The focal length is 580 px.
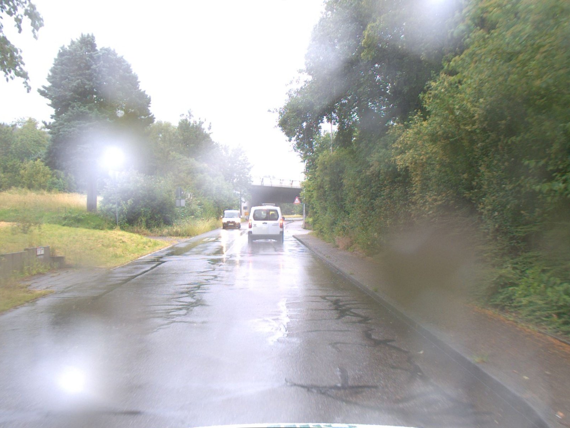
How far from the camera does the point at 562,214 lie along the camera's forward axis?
8284mm

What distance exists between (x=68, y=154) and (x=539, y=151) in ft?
117

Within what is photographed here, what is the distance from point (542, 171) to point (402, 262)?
17.1 ft

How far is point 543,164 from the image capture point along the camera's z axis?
8254 mm

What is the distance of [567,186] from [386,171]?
27.1 ft

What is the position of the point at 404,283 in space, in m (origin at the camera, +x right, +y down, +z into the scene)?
(2.40, 1.33, 11.59)

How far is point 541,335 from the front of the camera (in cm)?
647

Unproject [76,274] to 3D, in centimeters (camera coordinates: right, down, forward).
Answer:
(-546, 151, 1504)

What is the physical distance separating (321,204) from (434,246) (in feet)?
60.1

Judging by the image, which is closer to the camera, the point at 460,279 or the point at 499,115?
the point at 499,115

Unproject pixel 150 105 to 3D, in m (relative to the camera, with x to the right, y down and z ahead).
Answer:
(-10.04, -7.78, 43.00)

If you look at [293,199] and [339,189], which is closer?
[339,189]

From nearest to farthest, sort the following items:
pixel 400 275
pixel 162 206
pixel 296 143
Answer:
pixel 400 275 → pixel 296 143 → pixel 162 206

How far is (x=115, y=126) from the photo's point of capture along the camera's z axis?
1564 inches

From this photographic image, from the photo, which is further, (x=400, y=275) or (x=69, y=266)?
(x=69, y=266)

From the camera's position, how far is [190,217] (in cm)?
4511

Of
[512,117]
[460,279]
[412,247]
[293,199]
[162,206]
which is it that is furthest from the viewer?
[293,199]

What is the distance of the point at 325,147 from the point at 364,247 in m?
12.2

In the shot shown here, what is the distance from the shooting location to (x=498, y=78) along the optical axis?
7811 mm

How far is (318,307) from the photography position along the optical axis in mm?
9438

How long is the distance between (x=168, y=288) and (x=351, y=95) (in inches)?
460

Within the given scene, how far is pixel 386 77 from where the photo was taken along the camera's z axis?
1701cm

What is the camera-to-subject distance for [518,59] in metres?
6.81
